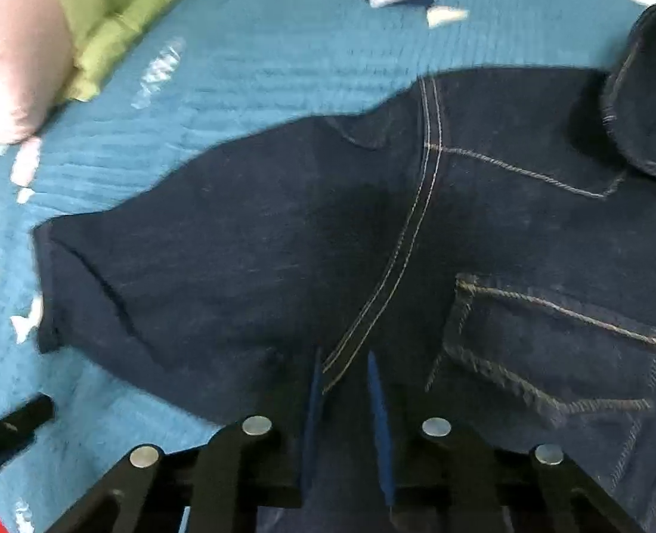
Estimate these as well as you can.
Input: Based on this photo, what's the distance between the spot at pixel x=82, y=121 and the denim jacket located at x=519, y=245? Roughly is fine.
Output: About 492 mm.
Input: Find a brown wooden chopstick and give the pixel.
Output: Can't see any brown wooden chopstick.
Input: I need the actual distance from the spot at pixel x=142, y=33 to the spot at pixel x=414, y=446, not the on-screen one. Roughly is fine.
Output: About 540 mm.
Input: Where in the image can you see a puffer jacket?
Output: Not in frame.
Input: Find the distance between the spot at pixel x=75, y=424 and the spot at pixel x=196, y=126. Roughly is fine.
Output: About 273 mm.
